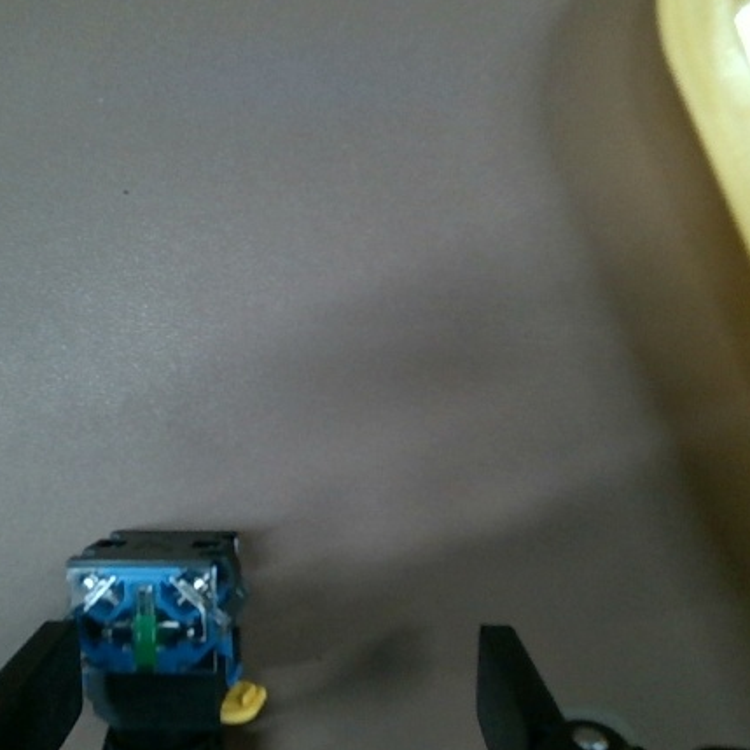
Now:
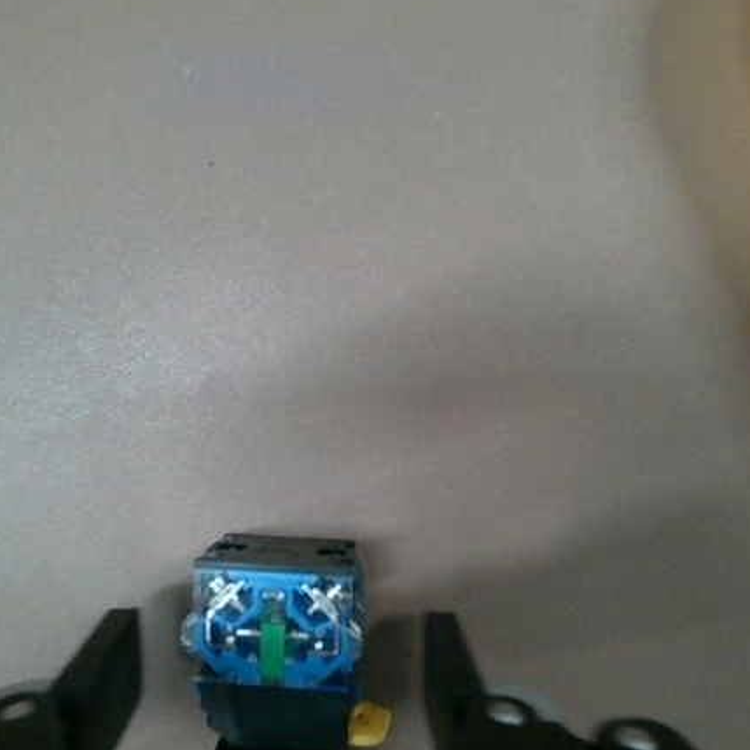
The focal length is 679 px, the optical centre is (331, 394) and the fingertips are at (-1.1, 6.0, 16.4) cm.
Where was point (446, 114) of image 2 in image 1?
[351, 146]
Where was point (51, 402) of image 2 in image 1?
out of view
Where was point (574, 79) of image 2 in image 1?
[473, 113]
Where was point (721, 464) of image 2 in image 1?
[597, 462]
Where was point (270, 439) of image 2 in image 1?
[186, 456]
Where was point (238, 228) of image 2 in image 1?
[153, 254]
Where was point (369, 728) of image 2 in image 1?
[241, 706]
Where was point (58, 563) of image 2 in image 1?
out of view
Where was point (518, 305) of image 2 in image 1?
[416, 327]
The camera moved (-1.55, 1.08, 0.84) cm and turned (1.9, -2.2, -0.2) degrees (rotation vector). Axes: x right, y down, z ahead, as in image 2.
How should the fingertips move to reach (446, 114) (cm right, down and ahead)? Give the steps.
In image 1: (351, 146)
Lens distortion: small
Corrected for the turn = (351, 146) rotated by (-1.9, 2.2, 0.2) degrees = (378, 171)
Parallax in x = 378 - 446 = -68 px
Pixels from centre = 378 - 331 = 47 px
Depth = (focal length * move right - pixels from centre * move ahead) / parallax = (679 * (-1.55) - 47 * 0.84) / (-68) = (-1052.45 - 39.48) / (-68) = -1091.93 / (-68) = 16.1 cm
Right of the camera = (x - centre x) * depth / focal length = (446 - 331) * 16.1 / 679 = 2.7 cm
Down from the camera = (y - centre y) * depth / focal length = (114 - 394) * 16.1 / 679 = -6.6 cm
Offset = (right, down, depth) - fingertips = (2.7, -6.6, 16.1) - (-1.1, 6.0, 16.4) = (3.8, -12.6, -0.3) cm
Between the fingers? no
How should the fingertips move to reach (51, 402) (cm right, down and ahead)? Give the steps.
In image 1: out of view, so can't triangulate
Depth ≈ 16.9 cm
Right of the camera = (x - centre x) * depth / focal length = (51 - 331) * 16.9 / 679 = -7.0 cm
Down from the camera = (y - centre y) * depth / focal length = (402 - 394) * 16.9 / 679 = 0.2 cm
Offset = (right, down, depth) - fingertips = (-7.0, 0.2, 16.9) - (-1.1, 6.0, 16.4) = (-5.9, -5.8, 0.5) cm
Between the fingers? no
